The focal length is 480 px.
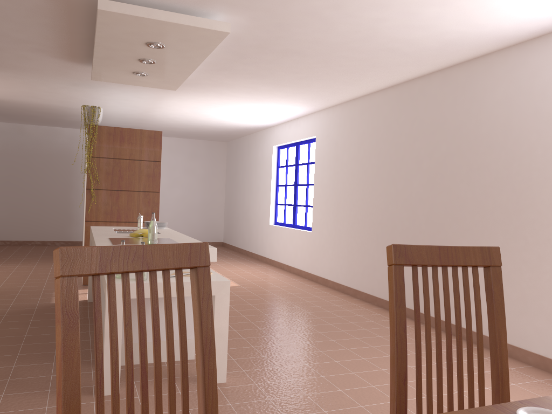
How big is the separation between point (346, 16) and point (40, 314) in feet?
12.3

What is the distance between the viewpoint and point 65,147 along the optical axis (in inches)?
399

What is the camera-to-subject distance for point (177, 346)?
11.1ft

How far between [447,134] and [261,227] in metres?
5.08

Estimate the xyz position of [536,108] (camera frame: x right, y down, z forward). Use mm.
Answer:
(1994, -753, 3658)

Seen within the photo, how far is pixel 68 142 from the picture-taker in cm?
1015

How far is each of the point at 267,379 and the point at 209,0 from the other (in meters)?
2.55

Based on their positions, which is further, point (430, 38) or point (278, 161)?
point (278, 161)

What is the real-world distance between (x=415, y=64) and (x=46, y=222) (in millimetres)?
8417

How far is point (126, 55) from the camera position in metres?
4.14

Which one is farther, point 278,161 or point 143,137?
point 278,161

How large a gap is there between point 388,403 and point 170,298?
220 centimetres

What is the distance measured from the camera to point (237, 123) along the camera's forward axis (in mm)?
8484

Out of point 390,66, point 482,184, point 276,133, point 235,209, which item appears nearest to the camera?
point 482,184

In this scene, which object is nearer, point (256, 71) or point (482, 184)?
point (482, 184)

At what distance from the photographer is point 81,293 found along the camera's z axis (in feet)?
17.9

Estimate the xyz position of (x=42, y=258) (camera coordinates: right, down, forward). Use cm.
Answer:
(-397, 88, 814)

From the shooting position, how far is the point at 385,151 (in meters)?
5.47

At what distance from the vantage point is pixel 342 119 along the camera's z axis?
6.39m

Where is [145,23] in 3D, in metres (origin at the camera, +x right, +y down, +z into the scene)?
(-0.92, -1.28, 3.35)

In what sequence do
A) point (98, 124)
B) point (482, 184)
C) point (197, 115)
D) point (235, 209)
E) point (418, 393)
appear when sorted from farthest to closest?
point (235, 209), point (197, 115), point (98, 124), point (482, 184), point (418, 393)

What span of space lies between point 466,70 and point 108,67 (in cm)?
333

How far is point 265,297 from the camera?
5.70m
